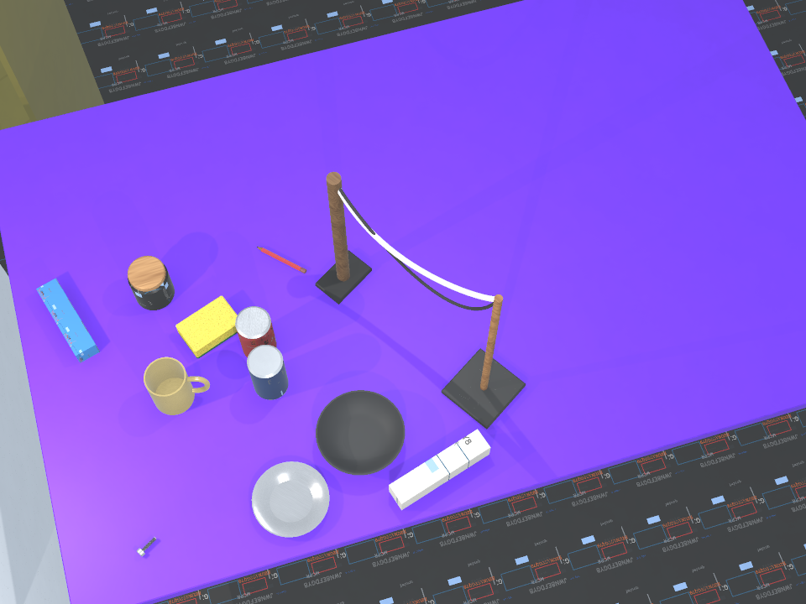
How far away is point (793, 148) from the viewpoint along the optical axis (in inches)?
100.25

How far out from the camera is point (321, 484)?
7.301 feet

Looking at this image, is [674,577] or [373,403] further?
[674,577]

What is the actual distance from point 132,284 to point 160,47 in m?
1.527

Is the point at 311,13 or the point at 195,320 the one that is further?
the point at 311,13

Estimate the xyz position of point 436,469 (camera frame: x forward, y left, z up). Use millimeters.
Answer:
(2209, -60, -304)

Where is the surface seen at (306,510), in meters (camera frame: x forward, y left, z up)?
(2.217, 0.175, -0.380)

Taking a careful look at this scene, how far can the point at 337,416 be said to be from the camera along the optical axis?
7.482 ft

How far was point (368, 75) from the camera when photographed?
2624 mm

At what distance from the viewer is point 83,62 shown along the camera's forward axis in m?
3.213

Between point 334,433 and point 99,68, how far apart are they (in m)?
1.797

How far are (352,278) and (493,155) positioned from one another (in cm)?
41.0

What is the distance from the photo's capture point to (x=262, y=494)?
2.222m

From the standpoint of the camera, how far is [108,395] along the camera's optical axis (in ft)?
7.596

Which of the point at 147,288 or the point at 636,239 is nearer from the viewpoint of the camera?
the point at 147,288

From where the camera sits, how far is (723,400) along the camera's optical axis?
2311 mm

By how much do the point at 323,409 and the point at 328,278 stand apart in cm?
28.7

